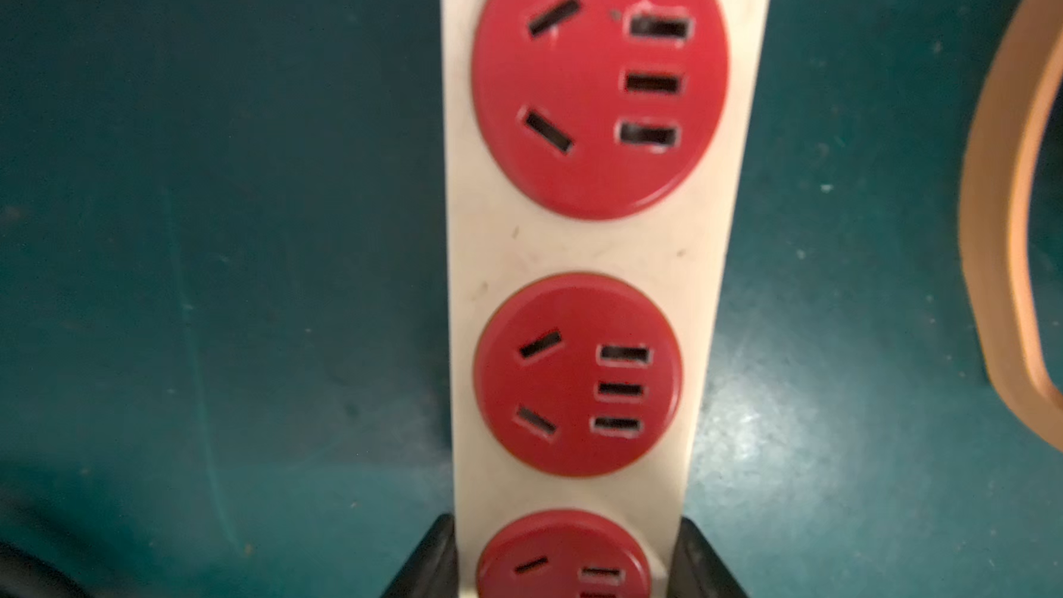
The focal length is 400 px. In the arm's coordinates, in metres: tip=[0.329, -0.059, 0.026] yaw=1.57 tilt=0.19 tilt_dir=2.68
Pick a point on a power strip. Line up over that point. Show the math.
Power strip: pixel (621, 217)
Where the gripper would land: (566, 539)
Offset right in the picture ~ 0.008 m
Offset up in the picture ~ 0.071 m
Picture right, in the arm's axes = (cos(yaw), sin(yaw)) = (cos(1.57), sin(1.57)) = (0.001, 1.000)
Picture up, in the arm's axes = (-sin(yaw), cos(yaw)) = (-1.000, 0.001)
Move = offset right * picture right + offset up * picture up = 0.008 * (0.001, 1.000) + 0.071 * (-1.000, 0.001) = (-0.071, 0.008) m
Goal = tip + move = (0.329, -0.059) + (-0.071, 0.008) = (0.258, -0.051) m
Distance to move = sqrt((-0.071)**2 + 0.008**2) = 0.071 m
Already lined up (within 0.02 m)? 0.071 >= 0.02, so no
